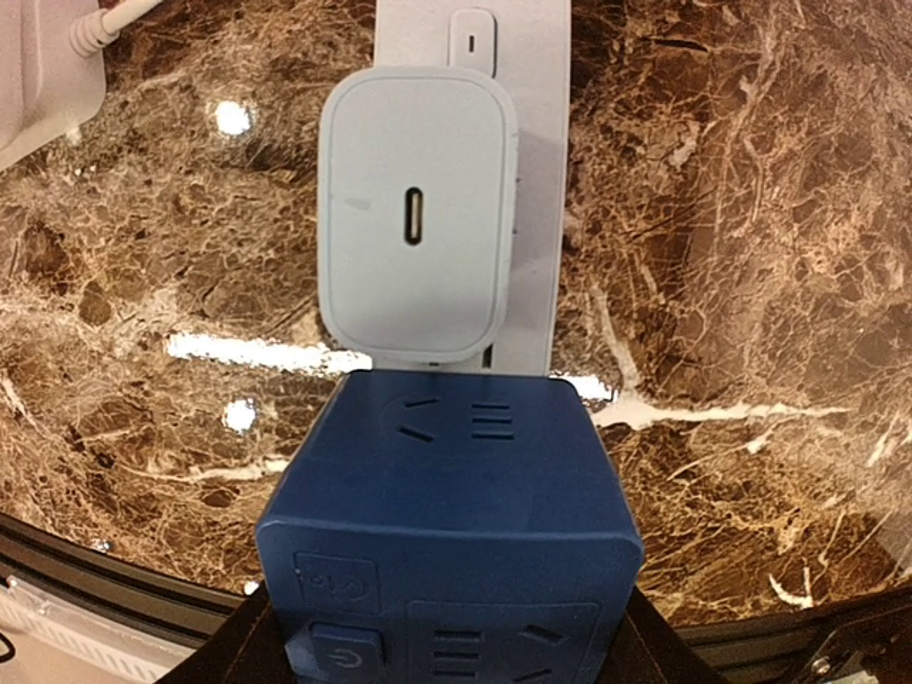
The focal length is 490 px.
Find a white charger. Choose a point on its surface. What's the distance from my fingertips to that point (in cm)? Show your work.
Where the fingertips would meet: pixel (444, 591), depth ≈ 9.4 cm
White charger: pixel (419, 141), depth ≈ 6.2 cm
Ahead = object depth - fingertip depth = 6.2 - 9.4 = -3.2 cm
Right of the fingertips ≈ -0.3 cm
Down from the fingertips ≈ -7.9 cm
Total distance = √(ahead² + right² + down²) = √((-3.2)² + (-0.3)² + (-7.9)²) = 8.5 cm
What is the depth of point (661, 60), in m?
0.114
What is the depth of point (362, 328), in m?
0.071
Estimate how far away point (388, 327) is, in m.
0.071
